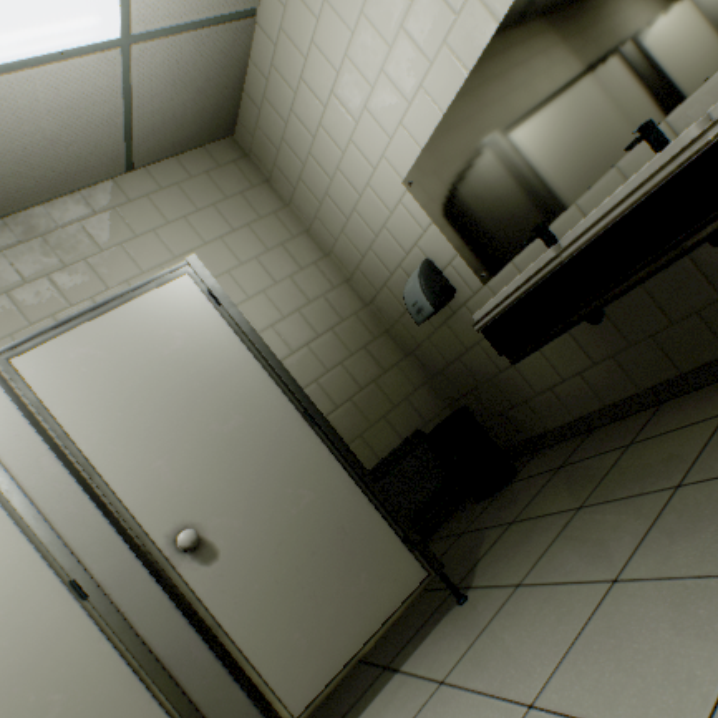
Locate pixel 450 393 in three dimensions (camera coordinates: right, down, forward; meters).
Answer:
(0.70, 0.29, 4.03)

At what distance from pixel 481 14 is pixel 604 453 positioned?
2.15 meters

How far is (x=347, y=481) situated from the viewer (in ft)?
7.52

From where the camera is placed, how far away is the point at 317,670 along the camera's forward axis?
193 centimetres

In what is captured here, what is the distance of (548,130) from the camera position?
102 inches

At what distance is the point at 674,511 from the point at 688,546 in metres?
0.25

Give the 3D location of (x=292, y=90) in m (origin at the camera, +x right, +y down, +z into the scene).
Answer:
(-0.42, -1.71, 3.68)

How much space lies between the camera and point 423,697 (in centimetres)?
177

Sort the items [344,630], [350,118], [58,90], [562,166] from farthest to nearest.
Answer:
[350,118] → [58,90] → [562,166] → [344,630]

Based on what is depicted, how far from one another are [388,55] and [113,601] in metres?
2.91

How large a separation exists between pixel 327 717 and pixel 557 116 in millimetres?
2861

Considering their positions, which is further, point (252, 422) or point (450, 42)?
point (450, 42)

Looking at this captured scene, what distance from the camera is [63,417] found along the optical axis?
200 cm

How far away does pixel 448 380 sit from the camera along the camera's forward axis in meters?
3.97

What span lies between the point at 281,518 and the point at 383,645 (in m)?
0.91

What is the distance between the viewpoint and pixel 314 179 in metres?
3.96

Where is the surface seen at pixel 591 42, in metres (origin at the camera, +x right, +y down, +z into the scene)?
(0.94, -1.26, 2.29)

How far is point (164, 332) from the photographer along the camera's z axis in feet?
7.48

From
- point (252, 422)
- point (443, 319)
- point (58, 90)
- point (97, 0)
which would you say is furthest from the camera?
point (443, 319)

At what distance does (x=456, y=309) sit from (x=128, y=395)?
2170 millimetres

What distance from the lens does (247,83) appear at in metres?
3.97

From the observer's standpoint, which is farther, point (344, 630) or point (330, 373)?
point (330, 373)
